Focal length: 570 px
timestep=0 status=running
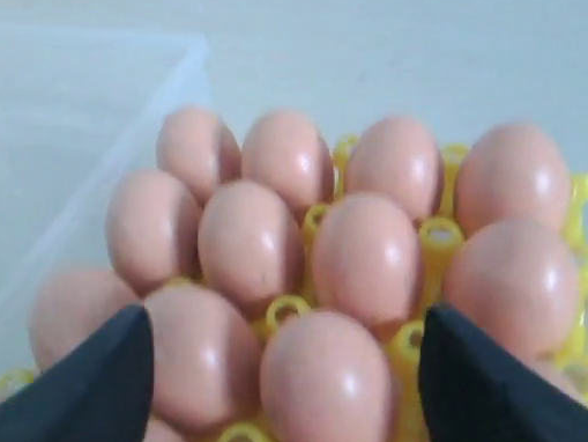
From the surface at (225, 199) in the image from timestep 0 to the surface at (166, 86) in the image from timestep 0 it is 4.7 in.
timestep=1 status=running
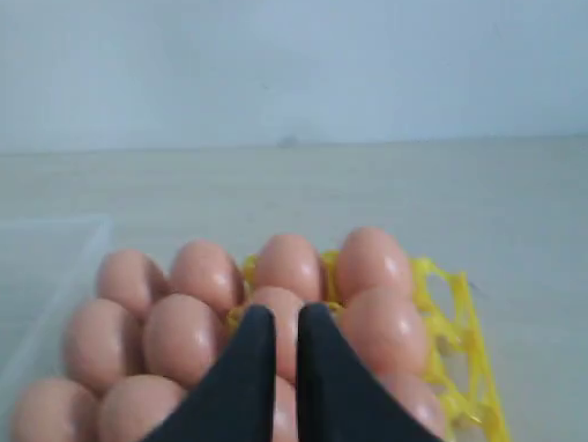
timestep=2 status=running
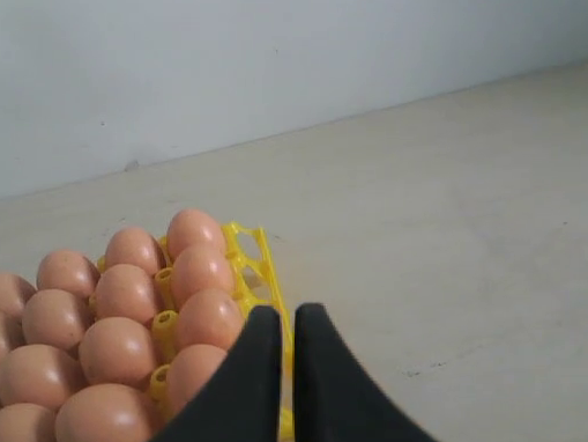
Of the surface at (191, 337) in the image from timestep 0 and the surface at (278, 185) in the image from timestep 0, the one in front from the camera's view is the surface at (191, 337) in the image from timestep 0.
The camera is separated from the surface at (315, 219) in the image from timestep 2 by 20.3 in.
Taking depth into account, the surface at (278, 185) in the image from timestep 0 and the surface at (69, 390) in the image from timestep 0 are 6.7 in apart.
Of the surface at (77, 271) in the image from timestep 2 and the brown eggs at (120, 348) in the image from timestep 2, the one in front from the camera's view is the brown eggs at (120, 348) in the image from timestep 2.
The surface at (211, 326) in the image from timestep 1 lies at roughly 11.8 in from the camera.
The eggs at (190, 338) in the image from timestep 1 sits 11.3 in from the camera.
